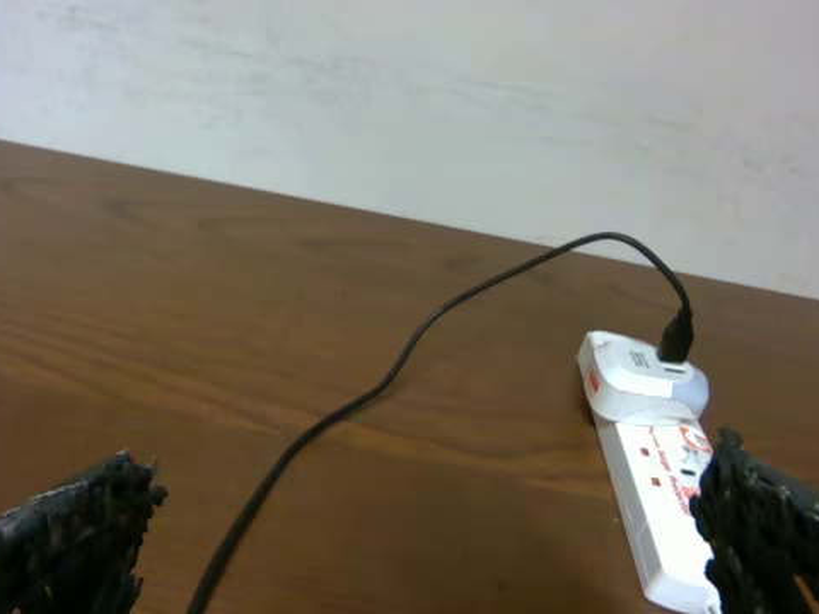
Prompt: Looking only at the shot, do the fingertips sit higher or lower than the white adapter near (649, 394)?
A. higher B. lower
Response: B.

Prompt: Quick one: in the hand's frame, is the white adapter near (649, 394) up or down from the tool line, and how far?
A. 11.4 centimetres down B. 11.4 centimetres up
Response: A.

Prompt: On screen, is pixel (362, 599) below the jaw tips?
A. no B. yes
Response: B.

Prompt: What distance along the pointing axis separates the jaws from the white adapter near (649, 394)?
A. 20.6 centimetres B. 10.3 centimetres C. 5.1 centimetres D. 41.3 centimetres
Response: A.

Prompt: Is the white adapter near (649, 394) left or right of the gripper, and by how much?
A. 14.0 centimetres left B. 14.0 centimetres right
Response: B.

